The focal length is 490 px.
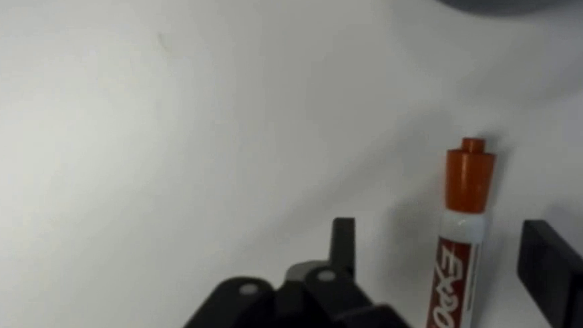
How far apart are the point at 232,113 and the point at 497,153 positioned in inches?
4.25

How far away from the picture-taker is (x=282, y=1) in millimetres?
197

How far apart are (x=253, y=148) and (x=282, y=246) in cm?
4.2

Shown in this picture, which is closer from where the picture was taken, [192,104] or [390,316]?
[390,316]

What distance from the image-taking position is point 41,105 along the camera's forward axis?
0.213 meters

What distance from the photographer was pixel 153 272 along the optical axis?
21.4 centimetres

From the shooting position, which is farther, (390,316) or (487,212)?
(487,212)

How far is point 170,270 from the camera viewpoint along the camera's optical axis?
0.699 ft

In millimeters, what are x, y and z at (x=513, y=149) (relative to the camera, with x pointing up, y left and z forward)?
(6, -89, 190)

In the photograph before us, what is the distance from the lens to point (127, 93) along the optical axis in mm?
208

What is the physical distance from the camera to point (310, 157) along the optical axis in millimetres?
201

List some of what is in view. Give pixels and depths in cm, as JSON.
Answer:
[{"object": "marker", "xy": [460, 237], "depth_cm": 18.3}]

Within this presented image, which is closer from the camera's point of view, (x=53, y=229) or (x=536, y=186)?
(x=536, y=186)

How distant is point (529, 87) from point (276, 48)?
0.101 metres

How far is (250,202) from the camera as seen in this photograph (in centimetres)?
20.6

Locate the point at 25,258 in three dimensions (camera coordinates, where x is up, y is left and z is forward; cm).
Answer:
(-4.1, 11.2, 22.1)

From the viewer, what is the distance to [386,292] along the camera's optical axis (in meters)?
0.202

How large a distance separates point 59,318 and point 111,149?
0.078 meters
